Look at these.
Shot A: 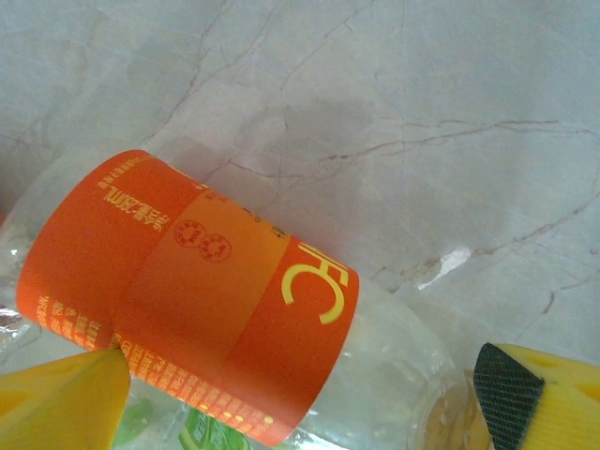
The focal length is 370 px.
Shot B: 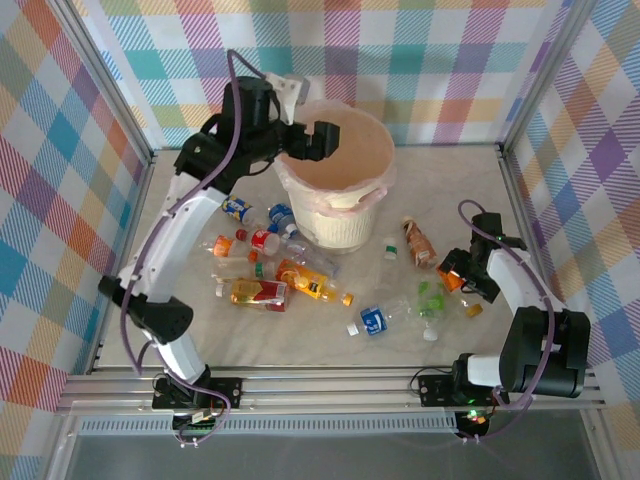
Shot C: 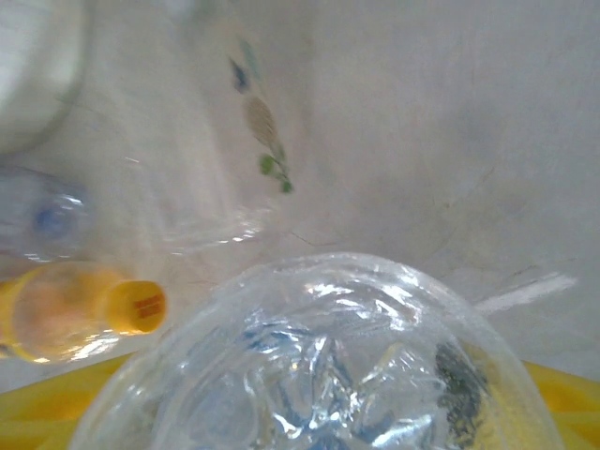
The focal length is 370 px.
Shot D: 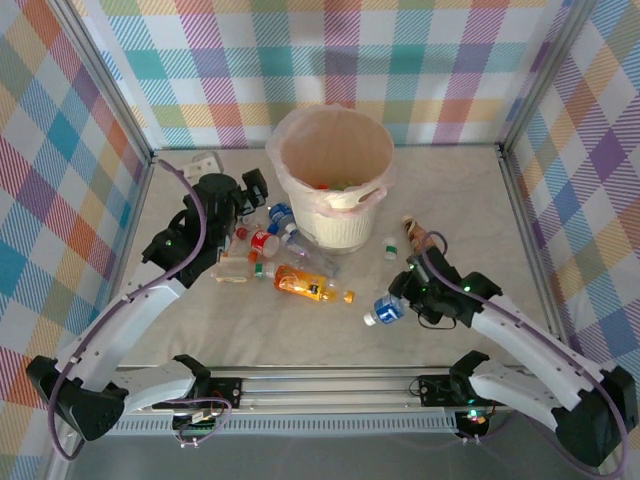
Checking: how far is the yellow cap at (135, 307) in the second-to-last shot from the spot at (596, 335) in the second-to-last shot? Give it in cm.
22.0 centimeters.
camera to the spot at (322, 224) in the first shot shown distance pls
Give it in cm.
13.6 centimeters.
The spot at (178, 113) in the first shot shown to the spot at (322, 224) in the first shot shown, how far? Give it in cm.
6.5 centimeters.
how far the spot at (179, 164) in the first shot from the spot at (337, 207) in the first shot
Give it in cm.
6.0 centimeters.
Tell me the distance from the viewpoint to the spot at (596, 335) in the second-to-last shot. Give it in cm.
15.2 centimeters.
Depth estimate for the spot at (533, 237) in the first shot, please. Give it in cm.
13.1 centimeters.
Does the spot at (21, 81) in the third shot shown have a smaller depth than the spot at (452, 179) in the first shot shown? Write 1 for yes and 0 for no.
0
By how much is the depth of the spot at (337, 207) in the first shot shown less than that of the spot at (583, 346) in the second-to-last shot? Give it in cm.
2.0 centimeters.
